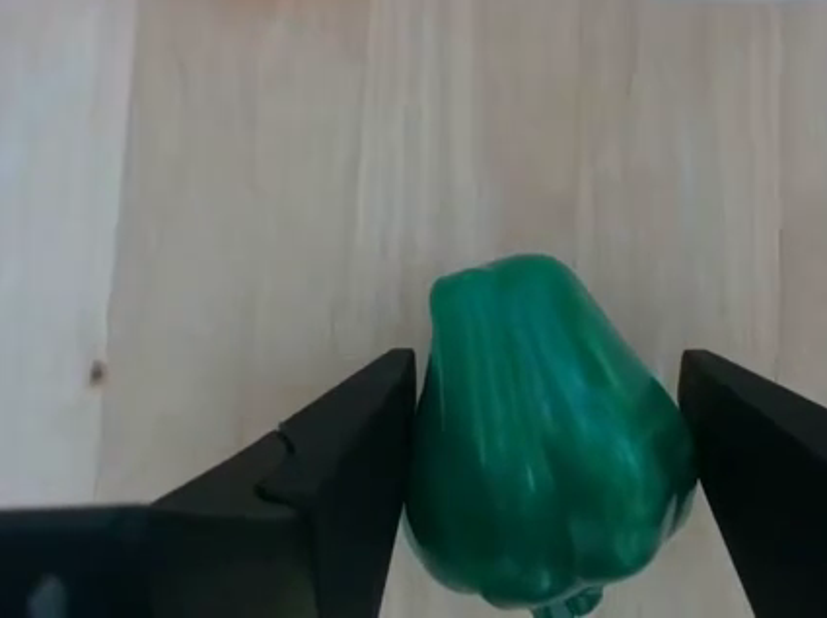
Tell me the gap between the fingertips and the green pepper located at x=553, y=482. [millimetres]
26
